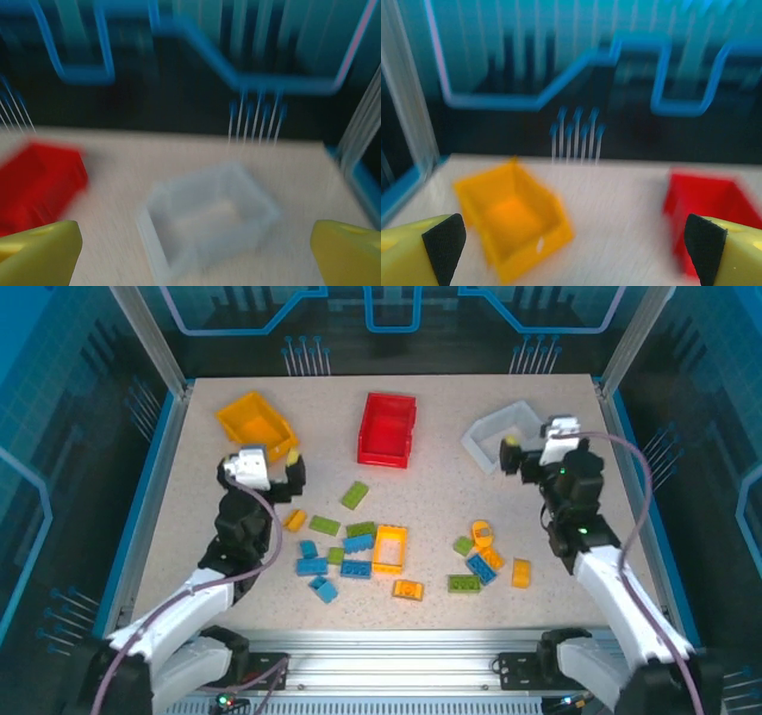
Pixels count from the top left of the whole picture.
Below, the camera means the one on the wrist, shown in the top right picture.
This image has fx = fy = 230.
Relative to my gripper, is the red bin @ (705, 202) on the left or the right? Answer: right
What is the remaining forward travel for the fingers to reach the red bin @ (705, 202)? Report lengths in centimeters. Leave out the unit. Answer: 26
